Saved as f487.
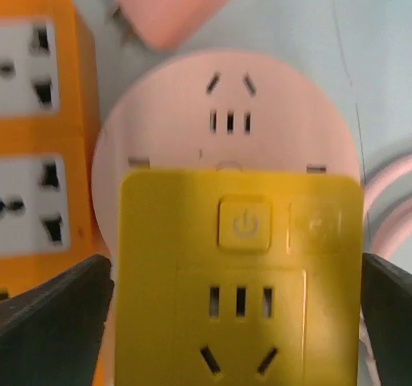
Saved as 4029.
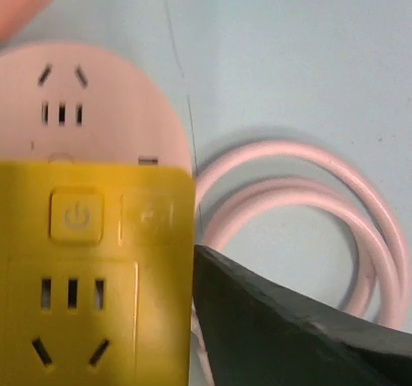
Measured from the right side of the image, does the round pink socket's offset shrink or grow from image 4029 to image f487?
shrink
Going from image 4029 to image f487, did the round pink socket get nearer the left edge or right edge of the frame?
right edge
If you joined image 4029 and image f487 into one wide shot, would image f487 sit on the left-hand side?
yes
